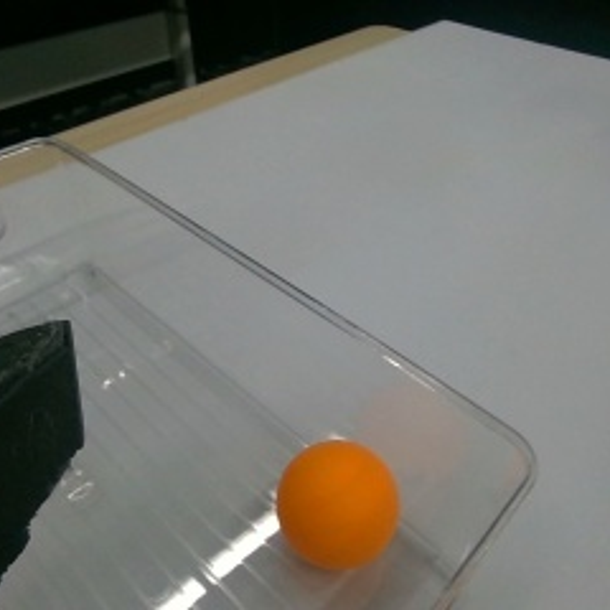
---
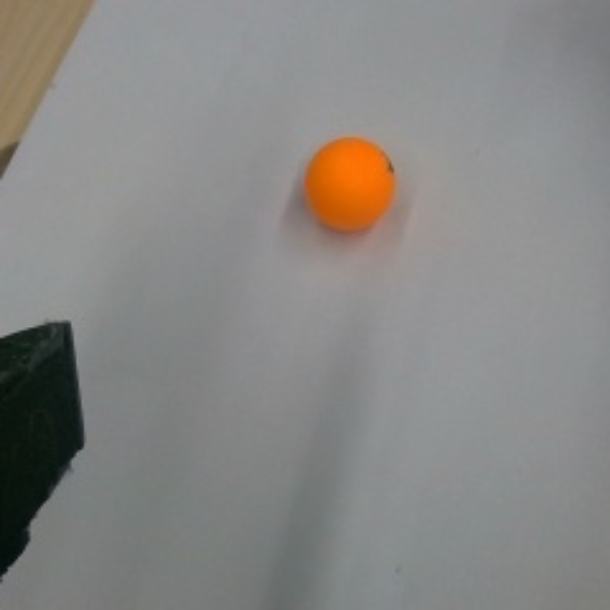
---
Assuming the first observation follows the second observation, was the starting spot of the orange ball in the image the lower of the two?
no
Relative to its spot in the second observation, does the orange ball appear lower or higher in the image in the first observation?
lower
